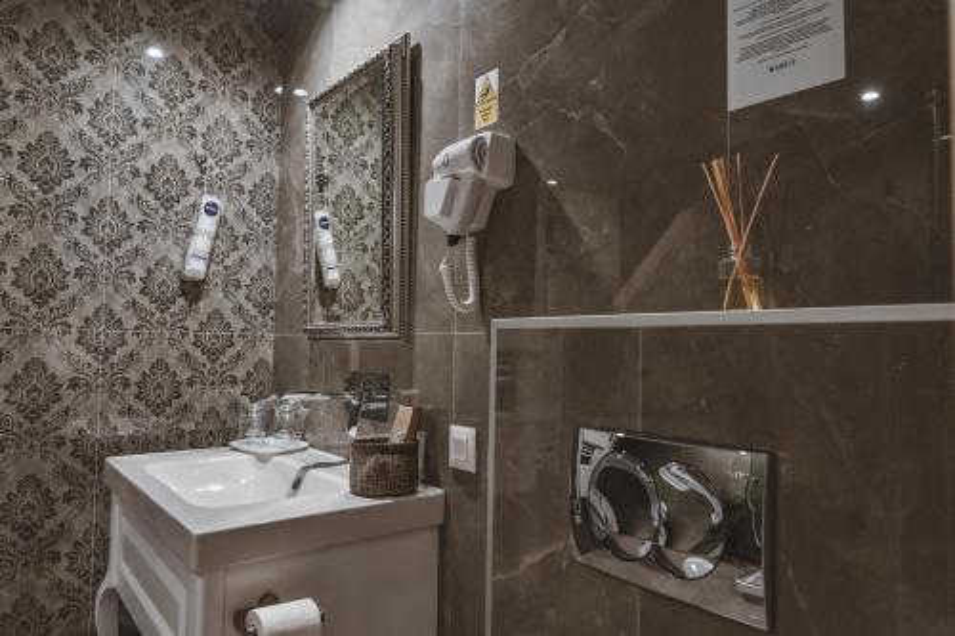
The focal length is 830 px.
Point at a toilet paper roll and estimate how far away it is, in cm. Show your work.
Position in the image: (287, 619)
Edge pixels: (245, 621), (319, 617)
Apparent size = √((319 − 245)² + (621 − 617)²) = 74 px
Actual size ≈ 11.5 cm
Distance from the camera = focal length × actual size / apparent size = 830 × 11.5 / 74 = 129.0 cm
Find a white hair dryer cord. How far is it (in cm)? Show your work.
Position in the image: (451, 277)
Edge pixels: (463, 312), (465, 237)
Apparent size = √((465 − 463)² + (312 − 237)²) = 75 px
Actual size ≈ 14.1 cm
Distance from the camera = focal length × actual size / apparent size = 830 × 14.1 / 75 = 156.0 cm
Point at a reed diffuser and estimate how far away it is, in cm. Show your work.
Position in the image: (738, 226)
Edge pixels: (736, 155), (747, 308)
Apparent size = √((747 − 736)² + (308 − 155)²) = 153 px
Actual size ≈ 20.9 cm
Distance from the camera = focal length × actual size / apparent size = 830 × 20.9 / 153 = 113.4 cm
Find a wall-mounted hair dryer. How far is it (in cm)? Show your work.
Position in the image: (466, 201)
Edge pixels: (451, 306), (482, 132)
Apparent size = √((482 − 451)² + (306 − 132)²) = 177 px
Actual size ≈ 32.0 cm
Distance from the camera = focal length × actual size / apparent size = 830 × 32.0 / 177 = 150.1 cm
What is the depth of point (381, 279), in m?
1.825
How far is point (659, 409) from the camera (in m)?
1.195
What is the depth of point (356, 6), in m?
2.015
